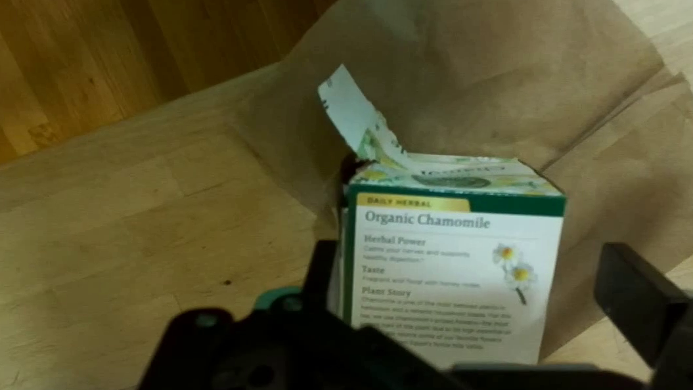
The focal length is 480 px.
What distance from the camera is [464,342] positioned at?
0.18 metres

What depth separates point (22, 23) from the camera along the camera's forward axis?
1.07 metres

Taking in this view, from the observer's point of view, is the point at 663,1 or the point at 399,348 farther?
the point at 663,1

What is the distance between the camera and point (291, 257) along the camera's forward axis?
0.837 feet

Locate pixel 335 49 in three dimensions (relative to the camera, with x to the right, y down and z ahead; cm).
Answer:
(-0.5, -6.7, 22.4)

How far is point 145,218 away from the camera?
25.3cm

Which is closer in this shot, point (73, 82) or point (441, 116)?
point (441, 116)

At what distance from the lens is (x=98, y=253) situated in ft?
0.85

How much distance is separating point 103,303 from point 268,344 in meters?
0.20

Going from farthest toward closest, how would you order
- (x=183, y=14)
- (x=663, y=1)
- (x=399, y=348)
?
(x=183, y=14)
(x=663, y=1)
(x=399, y=348)

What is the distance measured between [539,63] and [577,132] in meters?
0.04

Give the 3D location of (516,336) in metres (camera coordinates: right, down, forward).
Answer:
(0.063, 0.053, 0.174)

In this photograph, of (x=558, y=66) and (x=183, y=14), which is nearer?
(x=558, y=66)

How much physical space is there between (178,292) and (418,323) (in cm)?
14.6

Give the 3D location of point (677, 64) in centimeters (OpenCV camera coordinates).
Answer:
(15.4, -6.1, 21.7)

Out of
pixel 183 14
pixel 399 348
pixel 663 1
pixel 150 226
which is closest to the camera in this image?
pixel 399 348

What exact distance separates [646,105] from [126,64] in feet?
3.59

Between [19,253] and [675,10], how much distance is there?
0.34 m

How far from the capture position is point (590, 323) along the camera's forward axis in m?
0.25

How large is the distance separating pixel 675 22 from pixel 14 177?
0.32m

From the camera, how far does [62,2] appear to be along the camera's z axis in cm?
105.6

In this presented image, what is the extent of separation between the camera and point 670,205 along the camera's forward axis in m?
0.23

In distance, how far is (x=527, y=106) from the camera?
0.739 feet
